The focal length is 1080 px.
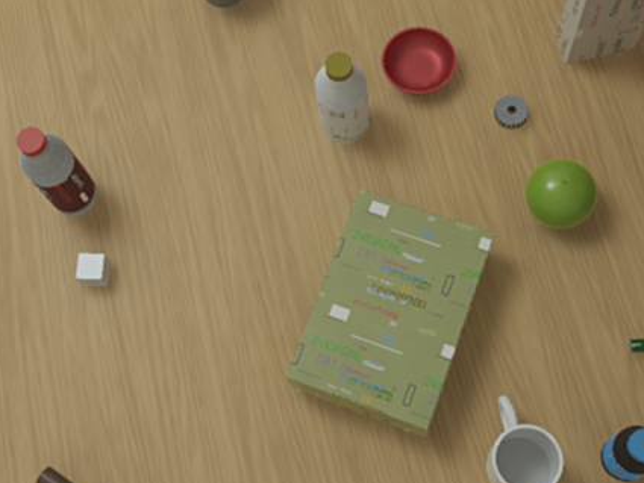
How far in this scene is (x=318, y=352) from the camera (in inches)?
45.29

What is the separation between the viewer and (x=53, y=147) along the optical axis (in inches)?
45.48

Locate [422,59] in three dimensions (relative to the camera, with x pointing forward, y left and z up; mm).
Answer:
(1311, -122, 222)

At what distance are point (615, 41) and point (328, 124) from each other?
1.159 ft

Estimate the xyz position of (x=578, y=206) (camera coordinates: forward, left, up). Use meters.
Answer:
(1.181, -0.277, 0.038)

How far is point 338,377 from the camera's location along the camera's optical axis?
1.141m

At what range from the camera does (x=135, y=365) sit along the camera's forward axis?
4.017 ft

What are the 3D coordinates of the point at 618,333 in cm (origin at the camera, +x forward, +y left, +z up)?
(119.9, -32.4, -10.0)

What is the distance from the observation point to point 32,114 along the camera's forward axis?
132.9 centimetres

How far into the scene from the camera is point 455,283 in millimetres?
1163

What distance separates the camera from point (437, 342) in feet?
3.757

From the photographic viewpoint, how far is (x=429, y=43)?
131.0 cm

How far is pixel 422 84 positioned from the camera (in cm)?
130.1
